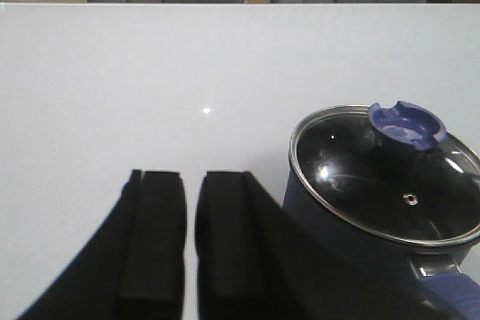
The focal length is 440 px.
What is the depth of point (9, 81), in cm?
63.9
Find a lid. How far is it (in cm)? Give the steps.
Location: (396, 177)
Opposite edges: (384, 110), (384, 237)
Apparent span = 237 - 110 = 127 px
True span ≈ 10.7 cm
Depth = focal length × true span / apparent span = 440 × 10.7 / 127 = 37.1 cm
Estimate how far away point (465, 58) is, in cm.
75.6
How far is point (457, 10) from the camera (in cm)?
93.3
